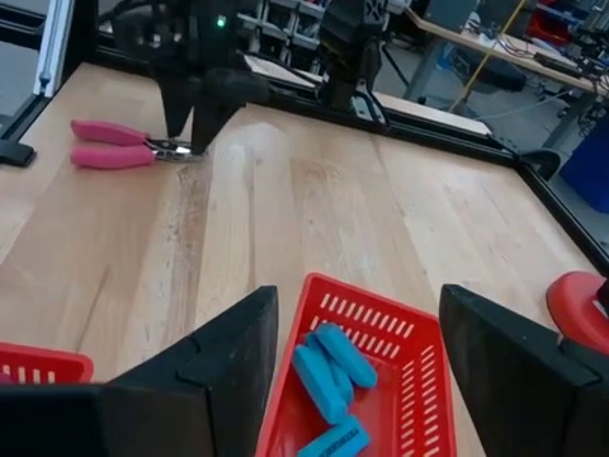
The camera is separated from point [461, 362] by 9.2 centimetres.
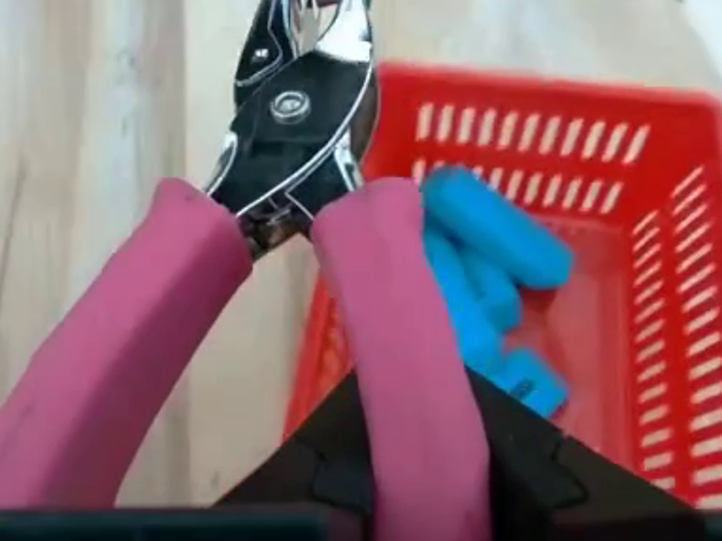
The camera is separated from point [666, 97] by 18.9 centimetres.
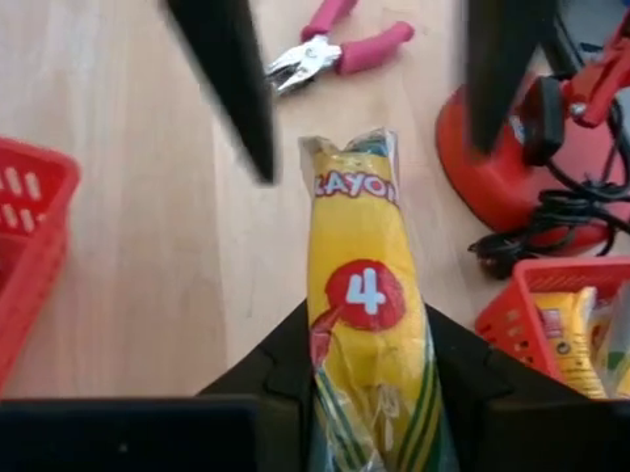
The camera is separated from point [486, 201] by 26.6 centimetres.
